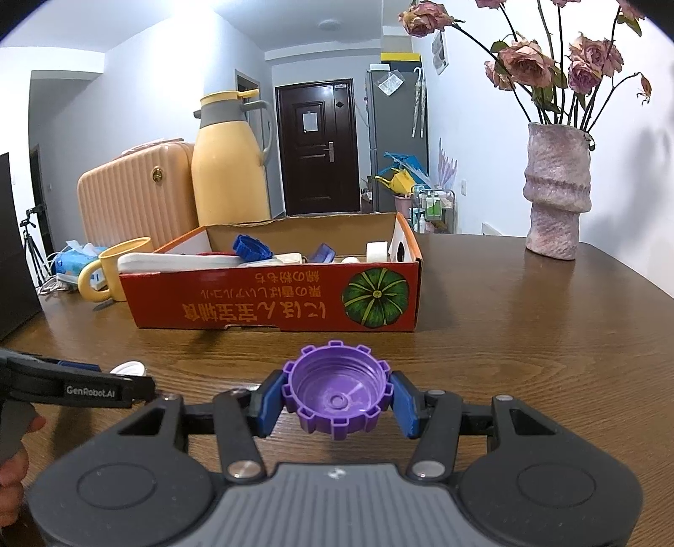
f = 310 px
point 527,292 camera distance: 0.35 m
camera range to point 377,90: 2.45 m
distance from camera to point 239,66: 2.76 m
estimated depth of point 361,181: 4.44 m
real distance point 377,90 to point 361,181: 2.00 m
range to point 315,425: 0.12 m
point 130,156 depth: 0.46 m
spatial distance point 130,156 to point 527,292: 0.71 m
